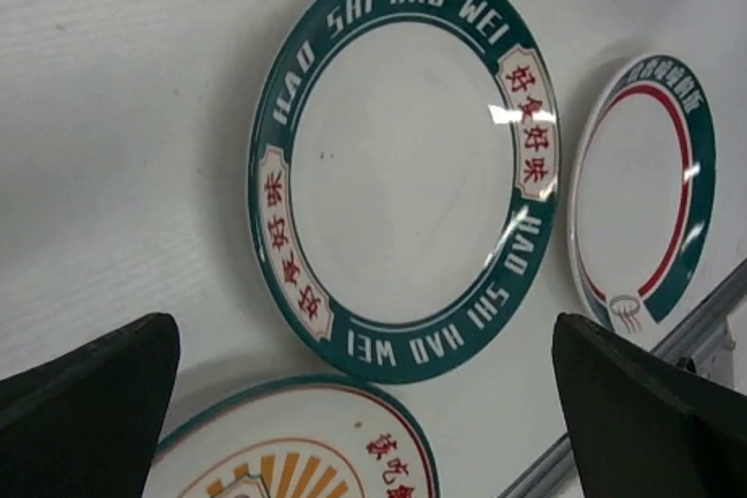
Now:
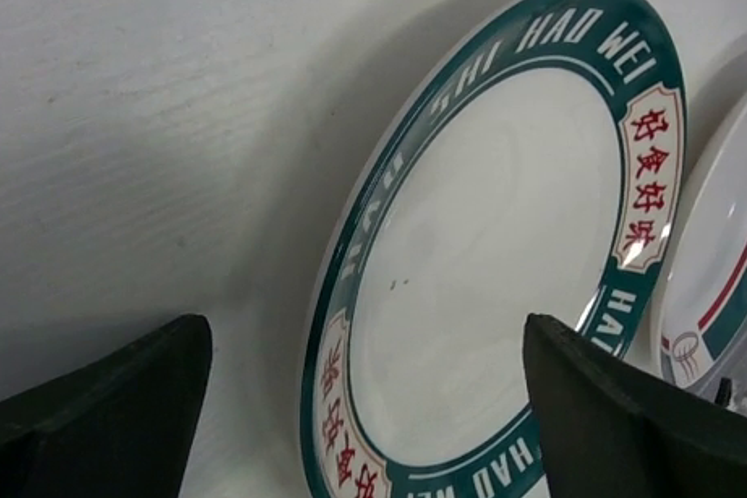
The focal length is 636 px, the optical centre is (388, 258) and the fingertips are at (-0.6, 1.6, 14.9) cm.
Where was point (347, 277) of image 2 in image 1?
[279, 122]
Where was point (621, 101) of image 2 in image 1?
[492, 58]
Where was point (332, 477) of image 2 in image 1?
[279, 270]
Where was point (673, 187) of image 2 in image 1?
[553, 130]
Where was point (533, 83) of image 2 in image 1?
[415, 32]
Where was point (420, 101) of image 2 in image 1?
[314, 10]
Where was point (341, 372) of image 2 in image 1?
[283, 199]
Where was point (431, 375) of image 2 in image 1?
[362, 240]
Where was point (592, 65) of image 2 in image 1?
[459, 26]
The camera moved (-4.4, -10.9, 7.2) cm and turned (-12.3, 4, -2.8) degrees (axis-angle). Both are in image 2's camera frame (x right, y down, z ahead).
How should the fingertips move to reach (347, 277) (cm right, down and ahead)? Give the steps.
Match in image 1: (279, 122)
Lens distortion: small
Without the rotation = (279, 122) rotated by (12.3, -4, 2.8) degrees = (233, -40)
Shift in y = -40 − 277 = -317 px
Pixels from centre = -40 − 258 = -298 px
Depth = (focal length × move down − pixels from centre × move ahead) ÷ shift = (636 × (-10.9) − (-298) × 7.2) ÷ (-317) = (-6932.4 − (-2145.6)) ÷ (-317) = -4786.8 ÷ (-317) = 15.1 cm
Right of the camera = (x − centre x) × depth ÷ focal length = (347 − 388) × 15.1 ÷ 636 = -1.0 cm
Down from the camera = (y − centre y) × depth ÷ focal length = (277 − 258) × 15.1 ÷ 636 = 0.5 cm
From the fingertips = (right, down, depth) − fingertips = (-1.0, 0.5, 15.1) − (-0.6, 1.6, 14.9) = (-0.4, -1.1, 0.2) cm
Between the fingers? maybe
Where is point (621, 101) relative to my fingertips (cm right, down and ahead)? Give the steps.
Match in image 1: (492, 58)
Lens distortion: small
Without the rotation = (492, 58) rotated by (12.3, -4, 2.8) degrees = (469, -98)
Shift in y = -98 − 101 = -199 px
Pixels from centre = -98 − 258 = -356 px
Depth = (focal length × move down − pixels from centre × move ahead) ÷ shift = (636 × (-10.9) − (-356) × 7.2) ÷ (-199) = (-6932.4 − (-2563.2)) ÷ (-199) = -4369.2 ÷ (-199) = 22.0 cm
Right of the camera = (x − centre x) × depth ÷ focal length = (621 − 388) × 22.0 ÷ 636 = 8.1 cm
Down from the camera = (y − centre y) × depth ÷ focal length = (101 − 258) × 22.0 ÷ 636 = -5.4 cm
From the fingertips = (right, down, depth) − fingertips = (8.1, -5.4, 22.0) − (-0.6, 1.6, 14.9) = (8.7, -7.0, 7.1) cm
Between the fingers? no
